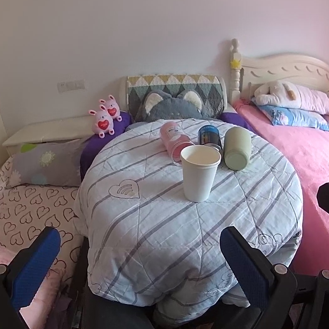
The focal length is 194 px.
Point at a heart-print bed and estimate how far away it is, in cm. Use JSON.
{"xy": [24, 211], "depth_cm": 96.6}
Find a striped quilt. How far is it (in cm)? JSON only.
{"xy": [159, 217], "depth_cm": 33.5}
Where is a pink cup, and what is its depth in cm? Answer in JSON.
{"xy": [174, 142], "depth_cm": 45.4}
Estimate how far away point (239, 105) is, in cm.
123.8
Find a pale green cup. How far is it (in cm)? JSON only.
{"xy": [237, 149], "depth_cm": 39.7}
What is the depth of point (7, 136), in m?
1.776
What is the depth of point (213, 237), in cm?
28.7
